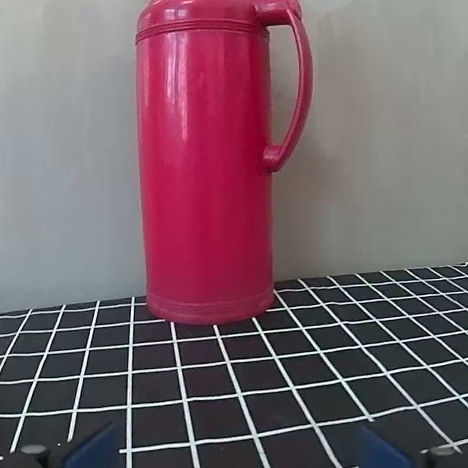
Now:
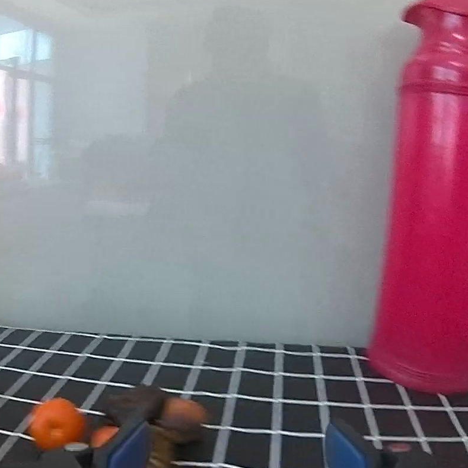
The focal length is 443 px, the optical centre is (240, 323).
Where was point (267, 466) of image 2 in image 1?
[21, 410]
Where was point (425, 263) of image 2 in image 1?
[174, 198]
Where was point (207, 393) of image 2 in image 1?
out of view
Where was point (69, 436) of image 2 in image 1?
out of view
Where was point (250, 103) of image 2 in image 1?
[14, 84]
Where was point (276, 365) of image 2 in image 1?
[56, 324]
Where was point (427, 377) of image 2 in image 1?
[198, 310]
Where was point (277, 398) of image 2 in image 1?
[46, 351]
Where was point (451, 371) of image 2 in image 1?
[222, 300]
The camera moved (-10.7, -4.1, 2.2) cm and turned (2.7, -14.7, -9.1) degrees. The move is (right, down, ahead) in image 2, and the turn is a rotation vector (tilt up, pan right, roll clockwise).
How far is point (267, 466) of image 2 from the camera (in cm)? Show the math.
Match in image 1: (21, 410)
Lens distortion: too large to triangulate
Depth by eye ≈ 28.7 cm
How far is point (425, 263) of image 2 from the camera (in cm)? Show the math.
Match in image 1: (174, 198)
Lens distortion: too large to triangulate
Depth by eye ≈ 36.4 cm
